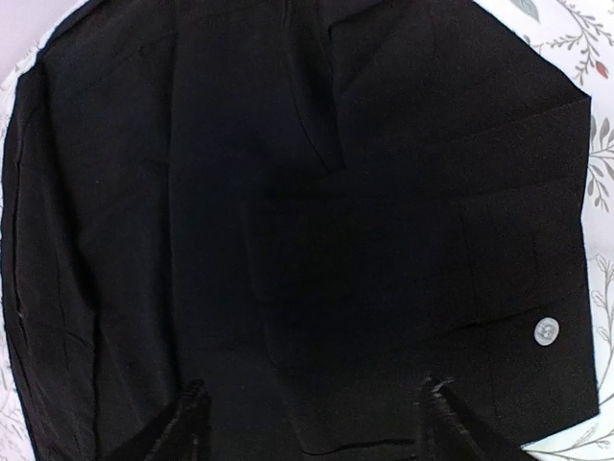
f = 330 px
jaw tips to the pale button forward along the tool axis:
1.2 centimetres
the plain black cloth shirt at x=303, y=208 relative offset (hand frame):
0.3 centimetres left / 3.9 centimetres up / 5.9 centimetres forward
the pale button vert. offset from the tool axis, wrist cam:
0.8 centimetres up
